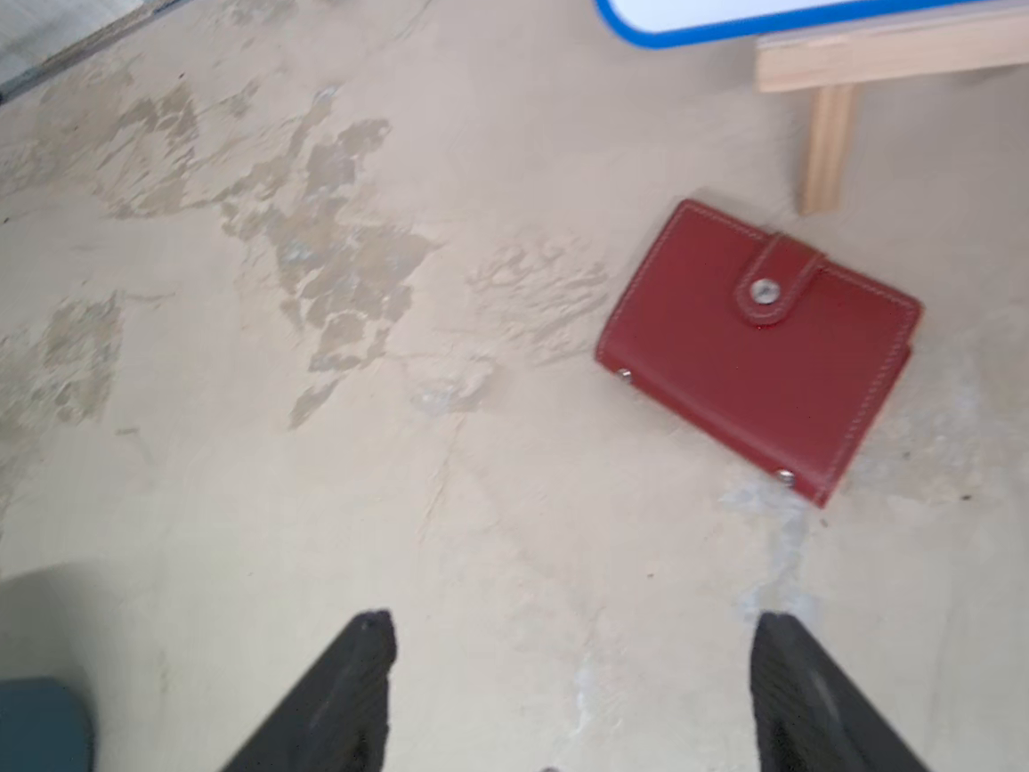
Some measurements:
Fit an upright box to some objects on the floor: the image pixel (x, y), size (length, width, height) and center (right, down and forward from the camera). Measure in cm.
- red leather wallet: [785, 354]; [10.3, 7.9, 2.2]; [9.6, -1.9, 23.7] cm

